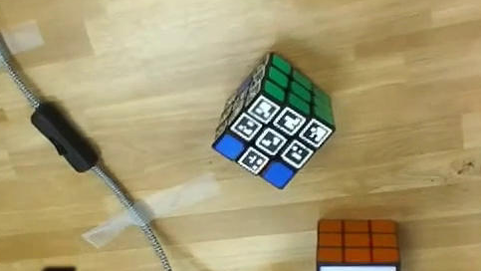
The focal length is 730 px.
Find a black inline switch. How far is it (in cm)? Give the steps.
Location: (49, 119)
Endpoints: (38, 107), (92, 167)
Size in pixels = sqrt((92 - 38)^2 + (167 - 107)^2) = 81 px
Physical size ≈ 6.0 cm
Distance from the camera = focal length * physical size / size in pixels = 730 * 6.0 / 81 = 54.1 cm
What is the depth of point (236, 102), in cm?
48.9
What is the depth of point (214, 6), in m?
0.494
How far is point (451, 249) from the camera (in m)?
0.550
